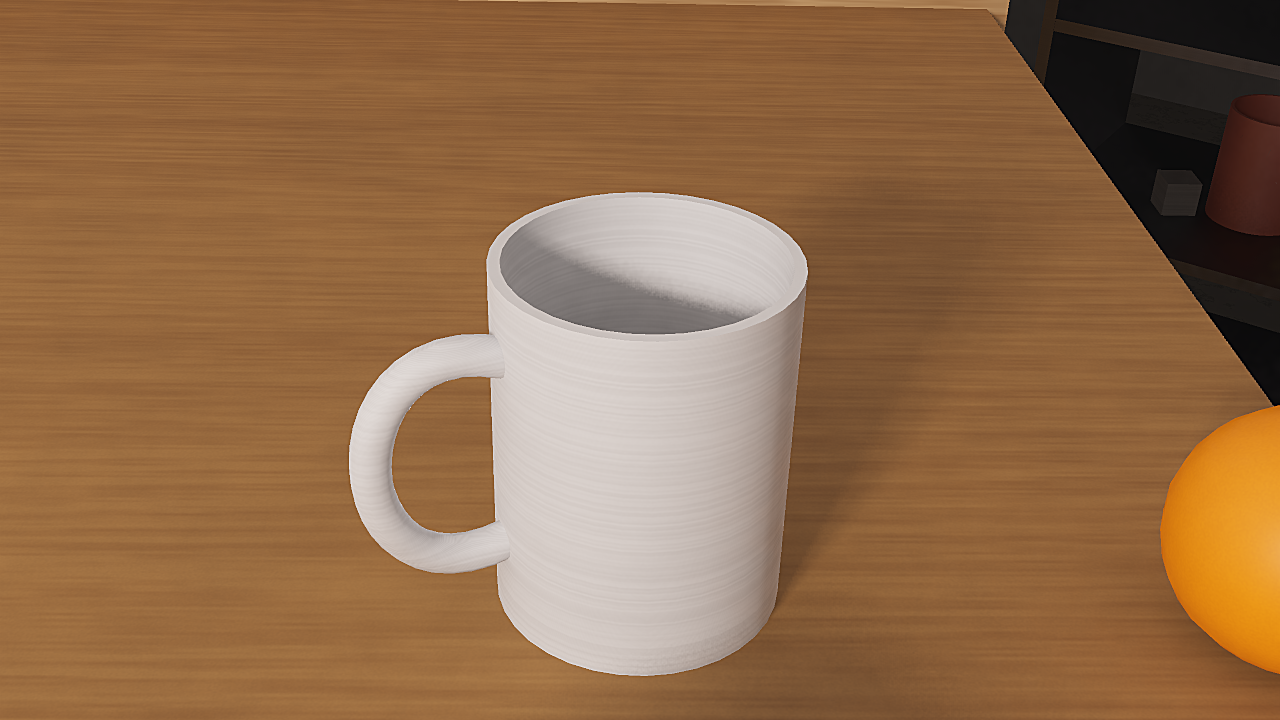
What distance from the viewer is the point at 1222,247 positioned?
1334 millimetres

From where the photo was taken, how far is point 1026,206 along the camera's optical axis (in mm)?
601

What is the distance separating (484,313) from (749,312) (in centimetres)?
16.2

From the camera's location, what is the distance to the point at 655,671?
36.0 cm

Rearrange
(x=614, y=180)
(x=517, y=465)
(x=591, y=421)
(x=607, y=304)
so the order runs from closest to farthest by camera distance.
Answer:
(x=591, y=421)
(x=517, y=465)
(x=607, y=304)
(x=614, y=180)

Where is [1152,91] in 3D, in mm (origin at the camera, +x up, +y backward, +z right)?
(609, -3295, 1163)

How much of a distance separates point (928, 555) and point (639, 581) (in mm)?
100

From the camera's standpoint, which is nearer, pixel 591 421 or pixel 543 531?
pixel 591 421

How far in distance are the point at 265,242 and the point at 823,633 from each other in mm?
287

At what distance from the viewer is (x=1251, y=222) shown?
1.353m

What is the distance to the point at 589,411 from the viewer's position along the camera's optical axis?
0.322 metres

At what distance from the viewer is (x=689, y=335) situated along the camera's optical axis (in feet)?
1.026

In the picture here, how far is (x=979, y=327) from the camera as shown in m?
0.513

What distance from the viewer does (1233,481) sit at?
1.134 feet

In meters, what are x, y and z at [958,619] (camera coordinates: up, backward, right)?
(-0.068, -0.381, 0.084)

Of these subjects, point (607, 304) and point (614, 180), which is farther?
point (614, 180)

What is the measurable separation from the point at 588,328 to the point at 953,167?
14.16 inches
